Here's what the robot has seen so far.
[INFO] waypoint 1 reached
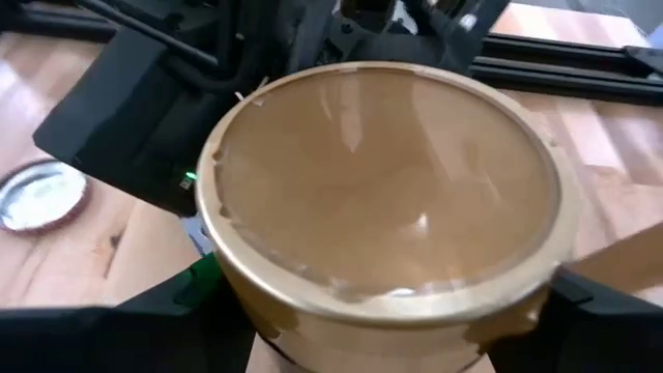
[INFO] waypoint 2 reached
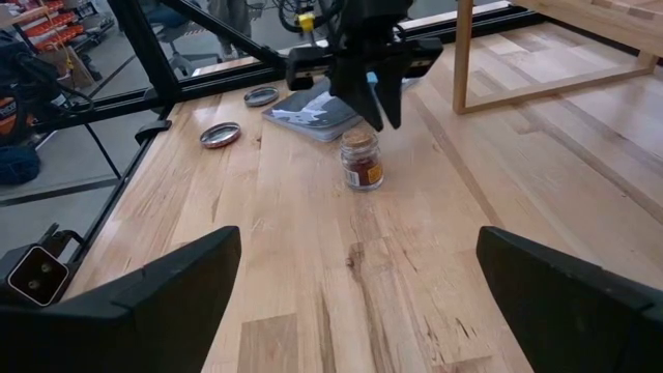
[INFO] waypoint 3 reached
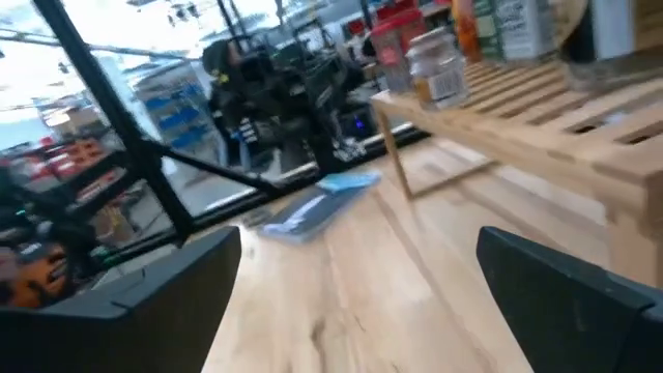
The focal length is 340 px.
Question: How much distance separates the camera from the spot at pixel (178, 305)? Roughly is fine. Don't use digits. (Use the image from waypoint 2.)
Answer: seventy millimetres

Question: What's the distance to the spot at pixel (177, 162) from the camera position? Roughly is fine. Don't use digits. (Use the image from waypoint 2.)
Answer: four hundred seventy-six millimetres

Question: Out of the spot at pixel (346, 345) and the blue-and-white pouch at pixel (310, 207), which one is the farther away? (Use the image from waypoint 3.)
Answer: the blue-and-white pouch at pixel (310, 207)

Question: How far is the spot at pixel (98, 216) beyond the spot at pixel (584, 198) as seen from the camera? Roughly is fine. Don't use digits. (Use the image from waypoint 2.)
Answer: one hundred seventeen millimetres

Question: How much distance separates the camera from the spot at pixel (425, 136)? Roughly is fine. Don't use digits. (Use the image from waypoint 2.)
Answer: four hundred thirteen millimetres

